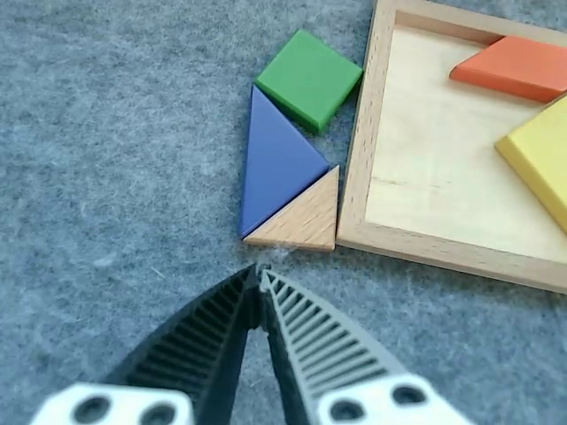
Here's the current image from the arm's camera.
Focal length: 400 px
**Question:** The tray near (357, 159) stays where it is. Does the green square need to move up or down in the image to get there?
**Answer:** down

**Question:** Does the green square measure less than 3in in width? (yes/no)
**Answer:** yes

**Question:** Camera directions only: what left/right, up/down and forward/back move takes the natural-wood triangle near (306, 222) to the green square near (310, 78)?
**Answer:** 0.1in to the right / 2.2in up / 0.6in forward

**Question:** In camera-relative terms, what left/right, up/down and forward/back movement carries the tray near (357, 159) to the position of the dark blue triangle near (275, 165)?
**Answer:** 1.3in to the left / 0.1in down / 0.2in back

